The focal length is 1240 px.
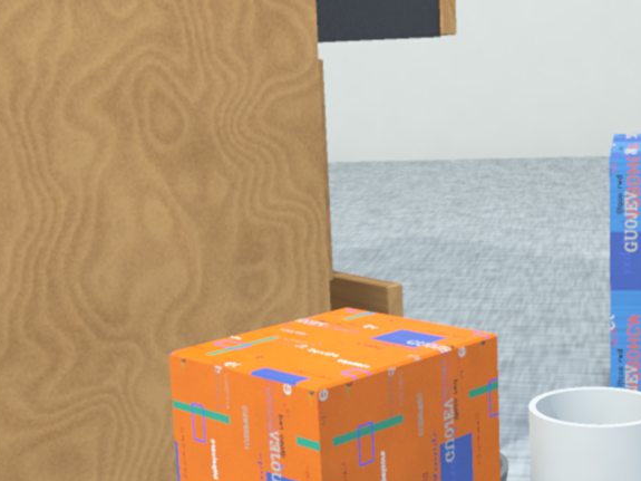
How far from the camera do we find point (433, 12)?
79.4 cm

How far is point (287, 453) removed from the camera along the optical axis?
0.327 m

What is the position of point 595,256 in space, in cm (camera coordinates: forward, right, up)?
(165.0, 36.9, -2.1)

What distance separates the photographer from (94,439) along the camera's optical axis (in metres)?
0.664

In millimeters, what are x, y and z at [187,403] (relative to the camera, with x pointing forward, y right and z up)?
(358, -38, -47)

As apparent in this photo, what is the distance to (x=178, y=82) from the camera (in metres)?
0.674

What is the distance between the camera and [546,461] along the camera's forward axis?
1.970ft

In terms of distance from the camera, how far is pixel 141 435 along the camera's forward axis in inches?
26.82

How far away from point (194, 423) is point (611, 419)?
0.346 metres

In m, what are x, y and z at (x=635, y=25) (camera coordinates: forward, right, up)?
(2.866, 0.731, 0.499)

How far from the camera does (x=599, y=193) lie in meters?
2.271

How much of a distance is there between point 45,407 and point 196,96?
185mm

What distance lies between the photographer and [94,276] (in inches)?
25.79

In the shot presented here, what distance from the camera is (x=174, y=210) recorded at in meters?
0.680
